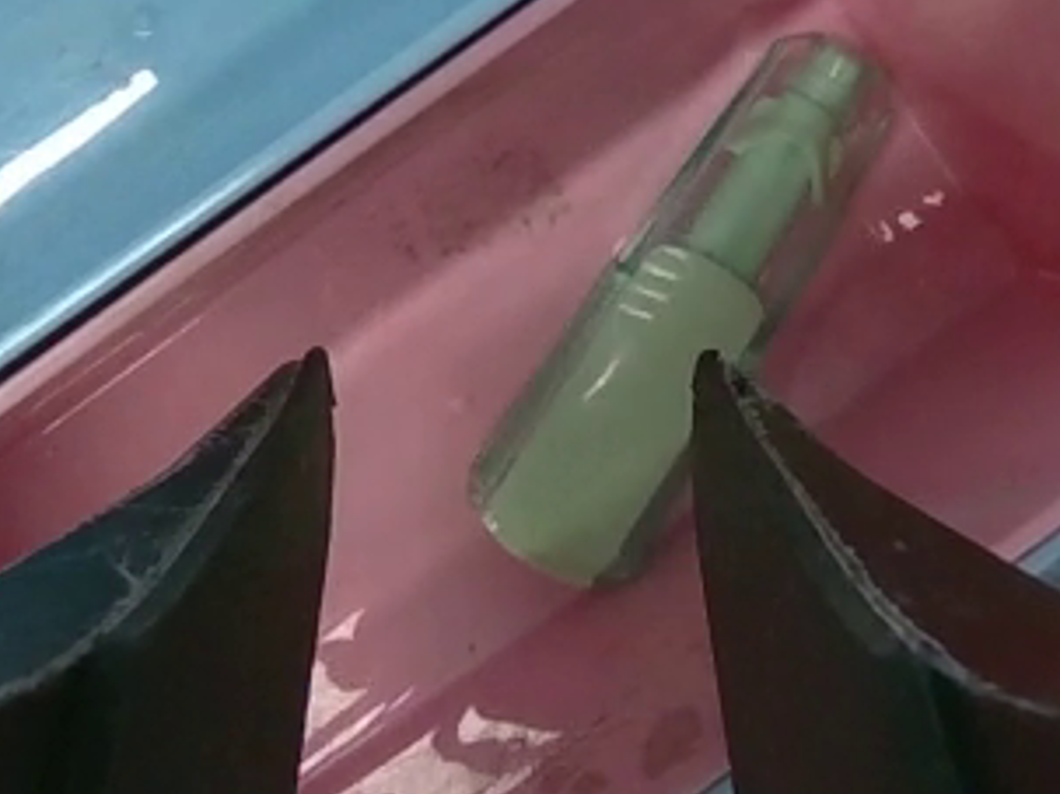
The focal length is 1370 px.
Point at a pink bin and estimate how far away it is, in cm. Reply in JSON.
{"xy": [1044, 295], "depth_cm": 18.9}
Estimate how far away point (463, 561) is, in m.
0.20
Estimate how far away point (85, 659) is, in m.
0.07
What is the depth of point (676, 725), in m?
0.15
